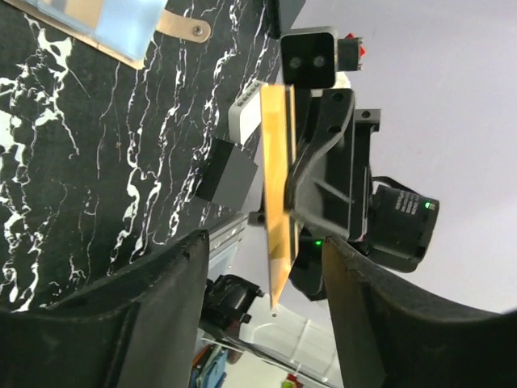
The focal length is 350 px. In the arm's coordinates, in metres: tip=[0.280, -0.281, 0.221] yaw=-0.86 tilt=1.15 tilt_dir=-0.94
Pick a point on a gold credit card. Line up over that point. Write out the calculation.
Gold credit card: at (276, 93)
Going straight down, the gripper lands at: (263, 239)
Gap right in the image ≈ 0.030 m
Gap up in the image ≈ 0.051 m
Image right, in the arm's axes = (cos(yaw), sin(yaw)) = (cos(-0.86), sin(-0.86)) = (0.652, -0.758)
Image up, in the arm's axes = (-sin(yaw), cos(yaw)) = (0.758, 0.652)
Move = gap right · image right + gap up · image up = 0.030 · (0.652, -0.758) + 0.051 · (0.758, 0.652) = (0.058, 0.011) m
Goal = tip + move = (0.280, -0.281) + (0.058, 0.011) = (0.338, -0.270) m
Distance to move = √(0.058² + 0.011²) = 0.059 m
Lined up before the move (within 0.02 m)? 0.059 ≥ 0.02, so no
